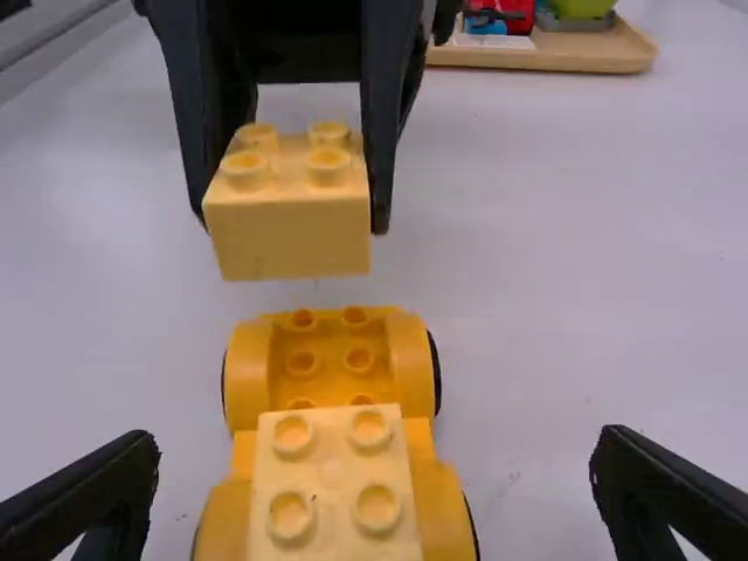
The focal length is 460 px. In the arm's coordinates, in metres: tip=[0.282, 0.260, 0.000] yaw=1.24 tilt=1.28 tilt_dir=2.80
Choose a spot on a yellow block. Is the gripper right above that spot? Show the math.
Yellow block: at (292, 240)
Where the gripper would land: (378, 454)
Error right in the image ≈ -0.019 m
Error up in the image ≈ 0.026 m
Image right, in the arm's axes = (cos(yaw), sin(yaw)) = (cos(1.24), sin(1.24)) = (0.325, 0.946)
Image up, in the arm's axes = (-sin(yaw), cos(yaw)) = (-0.946, 0.325)
Move = error right × image right + error up × image up = -0.019 × (0.325, 0.946) + 0.026 × (-0.946, 0.325) = (-0.031, -0.010) m
New position = tip + move = (0.282, 0.260) + (-0.031, -0.010) = (0.251, 0.250) m
Distance to move = √((-0.031)² + (-0.010)²) = 0.033 m
Lined up (within 0.02 m)? 0.033 ≥ 0.02, so no
